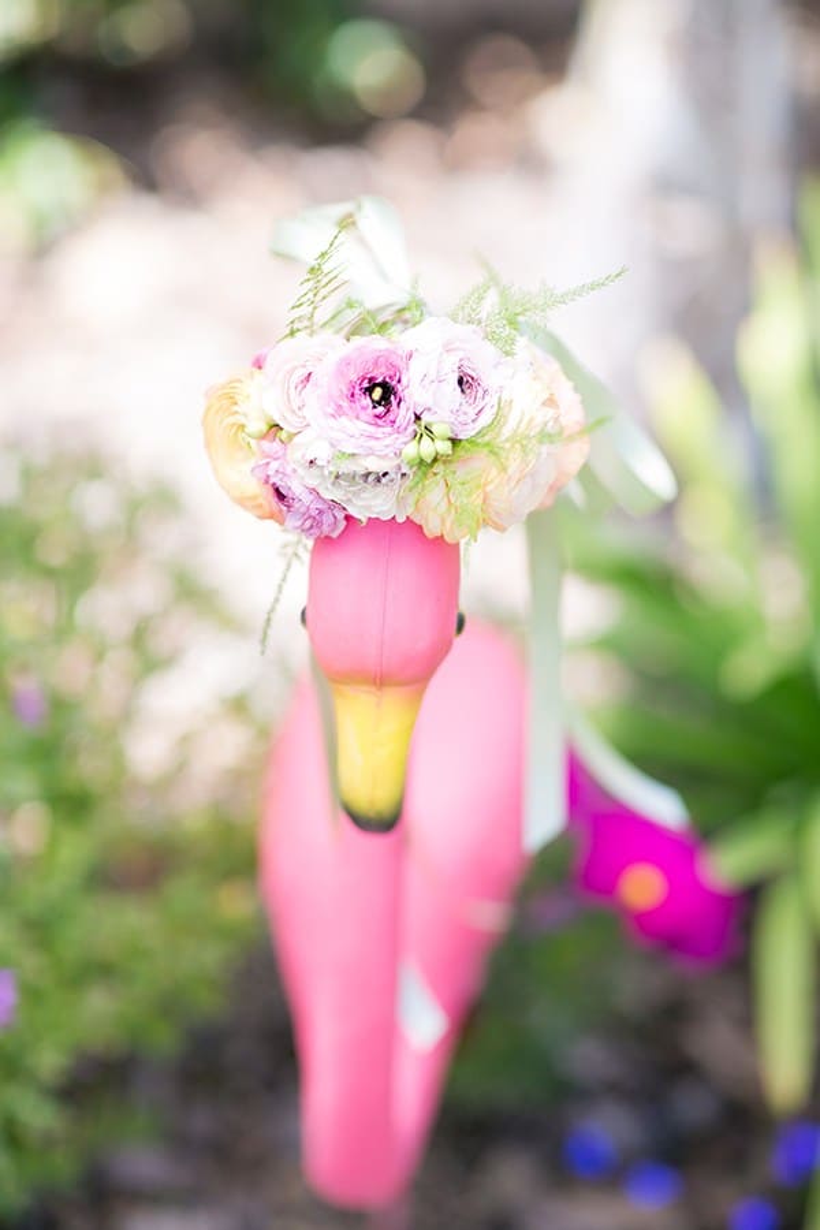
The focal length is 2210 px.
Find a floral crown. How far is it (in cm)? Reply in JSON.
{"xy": [397, 395], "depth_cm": 78.4}
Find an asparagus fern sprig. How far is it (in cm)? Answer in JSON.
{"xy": [518, 305], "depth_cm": 80.7}
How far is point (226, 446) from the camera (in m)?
0.825
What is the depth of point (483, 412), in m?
0.790
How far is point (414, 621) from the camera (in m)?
0.818
